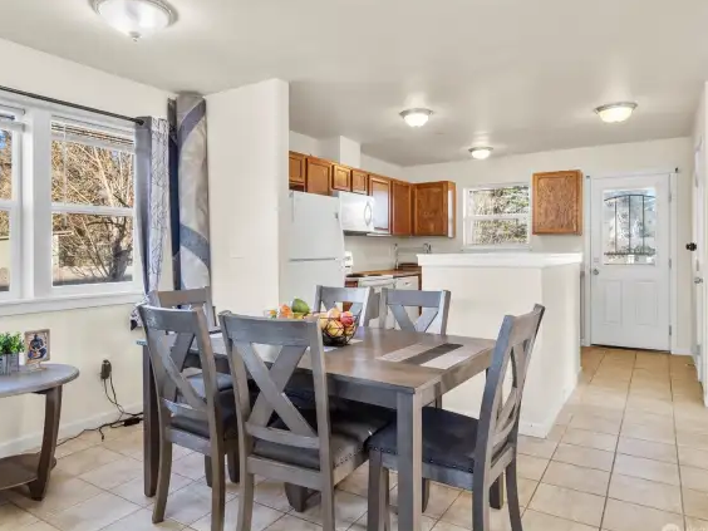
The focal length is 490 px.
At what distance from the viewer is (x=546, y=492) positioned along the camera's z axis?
2.38 metres

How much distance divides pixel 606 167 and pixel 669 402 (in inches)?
117

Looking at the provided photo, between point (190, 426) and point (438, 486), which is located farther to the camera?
point (438, 486)

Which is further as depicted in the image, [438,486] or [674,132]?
[674,132]

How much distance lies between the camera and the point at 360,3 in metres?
2.42

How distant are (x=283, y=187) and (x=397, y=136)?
2072 mm

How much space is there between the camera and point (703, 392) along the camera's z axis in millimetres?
3845

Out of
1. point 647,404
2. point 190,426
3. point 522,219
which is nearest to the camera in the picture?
point 190,426

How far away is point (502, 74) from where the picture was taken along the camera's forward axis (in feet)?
11.2

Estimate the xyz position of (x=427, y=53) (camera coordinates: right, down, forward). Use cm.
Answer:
(45, -131, 304)

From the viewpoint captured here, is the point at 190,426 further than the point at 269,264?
No

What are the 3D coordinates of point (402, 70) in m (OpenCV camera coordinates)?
(0.33, -1.32, 3.33)

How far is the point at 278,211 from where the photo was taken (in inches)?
138

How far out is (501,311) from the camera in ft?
10.3

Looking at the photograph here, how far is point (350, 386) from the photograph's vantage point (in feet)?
5.55

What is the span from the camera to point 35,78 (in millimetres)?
2956

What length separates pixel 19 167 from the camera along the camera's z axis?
2.98 metres

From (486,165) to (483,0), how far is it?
4183 mm

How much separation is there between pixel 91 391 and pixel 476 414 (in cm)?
253

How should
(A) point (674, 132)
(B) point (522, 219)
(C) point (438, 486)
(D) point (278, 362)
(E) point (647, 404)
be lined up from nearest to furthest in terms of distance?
(D) point (278, 362)
(C) point (438, 486)
(E) point (647, 404)
(A) point (674, 132)
(B) point (522, 219)

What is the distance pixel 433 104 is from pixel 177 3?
90.4 inches

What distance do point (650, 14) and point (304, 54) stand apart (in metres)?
1.92

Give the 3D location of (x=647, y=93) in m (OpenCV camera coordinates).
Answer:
(2.29, -1.34, 3.82)
